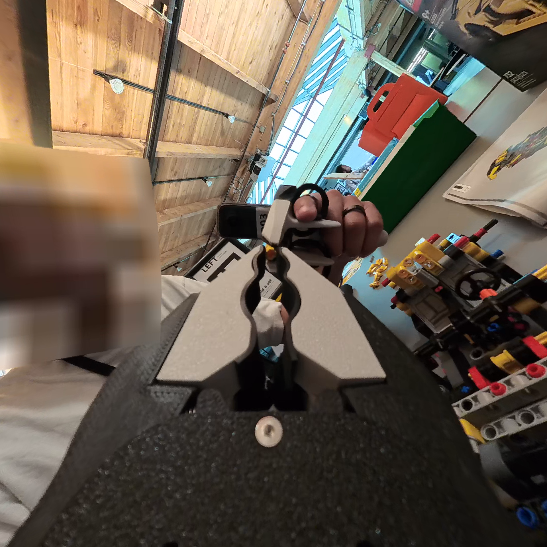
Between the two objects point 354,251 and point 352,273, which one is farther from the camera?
point 352,273

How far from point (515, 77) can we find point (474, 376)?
0.504 m

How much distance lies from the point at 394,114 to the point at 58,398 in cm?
159.1

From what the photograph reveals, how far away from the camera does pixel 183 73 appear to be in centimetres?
297.3

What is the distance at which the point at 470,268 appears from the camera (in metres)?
0.163

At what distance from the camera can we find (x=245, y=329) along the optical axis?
79 millimetres

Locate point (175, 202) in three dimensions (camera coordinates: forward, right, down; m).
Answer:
(4.522, -1.934, -1.395)

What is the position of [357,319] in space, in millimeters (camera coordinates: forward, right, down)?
(83, 30, 17)

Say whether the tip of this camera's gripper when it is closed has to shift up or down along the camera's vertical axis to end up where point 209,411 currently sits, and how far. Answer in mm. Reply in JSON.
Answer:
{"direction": "down", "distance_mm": 49}

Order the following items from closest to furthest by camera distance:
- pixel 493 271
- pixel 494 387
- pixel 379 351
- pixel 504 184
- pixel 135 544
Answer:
pixel 135 544
pixel 379 351
pixel 494 387
pixel 493 271
pixel 504 184

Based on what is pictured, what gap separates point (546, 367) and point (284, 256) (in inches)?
4.69

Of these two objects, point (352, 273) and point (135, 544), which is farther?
point (352, 273)

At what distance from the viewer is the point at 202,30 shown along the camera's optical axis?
2.849 meters

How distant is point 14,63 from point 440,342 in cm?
240.7

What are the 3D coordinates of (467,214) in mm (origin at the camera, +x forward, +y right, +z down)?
(283, 240, -73)

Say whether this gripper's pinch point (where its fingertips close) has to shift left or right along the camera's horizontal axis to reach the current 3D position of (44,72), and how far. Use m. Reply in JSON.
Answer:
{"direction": "left", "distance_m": 1.451}

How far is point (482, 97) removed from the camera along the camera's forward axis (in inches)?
22.59

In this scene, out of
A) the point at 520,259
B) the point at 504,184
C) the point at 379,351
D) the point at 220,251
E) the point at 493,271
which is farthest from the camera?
the point at 220,251

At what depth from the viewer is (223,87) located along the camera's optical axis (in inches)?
146.30

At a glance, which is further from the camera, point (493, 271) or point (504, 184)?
point (504, 184)

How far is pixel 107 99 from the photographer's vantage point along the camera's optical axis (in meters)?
2.431

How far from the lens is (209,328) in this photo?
0.261ft

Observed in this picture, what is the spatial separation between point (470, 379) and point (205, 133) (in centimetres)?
484.6

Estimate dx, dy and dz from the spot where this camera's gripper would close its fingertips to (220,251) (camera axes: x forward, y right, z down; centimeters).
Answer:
(72.3, -20.2, -6.8)

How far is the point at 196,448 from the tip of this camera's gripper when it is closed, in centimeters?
11.8

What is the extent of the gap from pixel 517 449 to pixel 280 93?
19.362 ft

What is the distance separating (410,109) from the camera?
115.2cm
